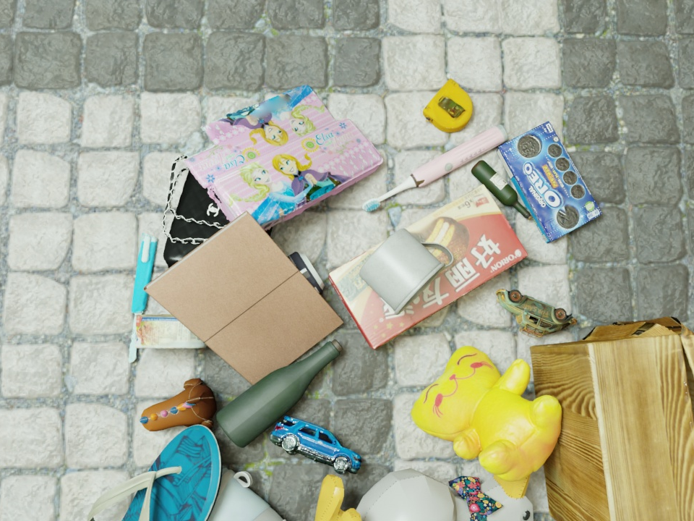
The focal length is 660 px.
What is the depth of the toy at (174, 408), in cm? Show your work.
Edge pixels: (141, 413), (216, 408)
True span ≈ 9.1 cm
Span in the image = √((216 - 141)² + (413 - 408)²) = 75 px
Distance from the camera = focal length × true span / span in the image = 660 × 9.1 / 75 = 80.1 cm
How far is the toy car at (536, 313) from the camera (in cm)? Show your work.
Edge pixels: (497, 291), (576, 323)
True span ≈ 11.2 cm
Span in the image = √((576 - 497)² + (323 - 291)²) = 85 px
Distance from the camera = focal length × true span / span in the image = 660 × 11.2 / 85 = 87.0 cm
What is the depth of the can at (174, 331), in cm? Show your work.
Edge pixels: (135, 343), (205, 344)
True span ≈ 8.7 cm
Span in the image = √((205 - 135)² + (344 - 343)²) = 70 px
Distance from the camera = focal length × true span / span in the image = 660 × 8.7 / 70 = 82.0 cm
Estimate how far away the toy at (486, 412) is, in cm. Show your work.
Edge pixels: (440, 376), (551, 453)
True span ≈ 16.3 cm
Span in the image = √((551 - 440)² + (453 - 376)²) = 135 px
Distance from the camera = focal length × true span / span in the image = 660 × 16.3 / 135 = 79.7 cm
